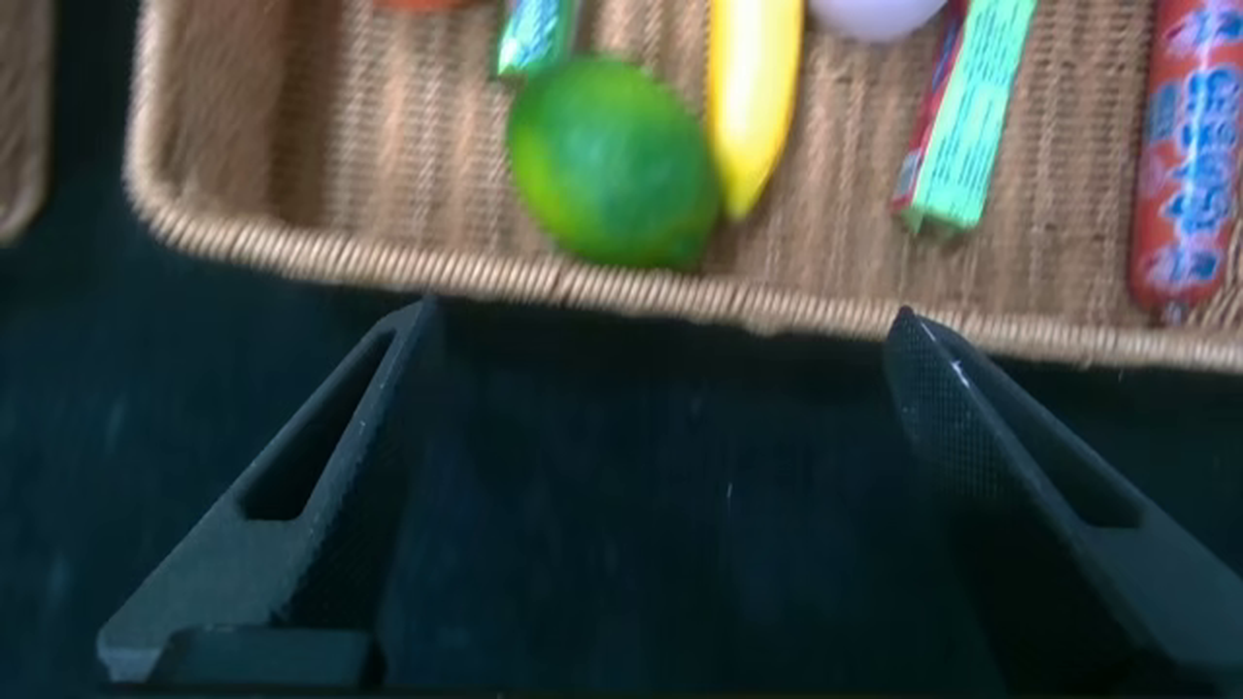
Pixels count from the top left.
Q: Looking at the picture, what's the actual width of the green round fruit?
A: Approximately 6.6 cm.
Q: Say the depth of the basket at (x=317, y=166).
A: Approximately 25.2 cm.
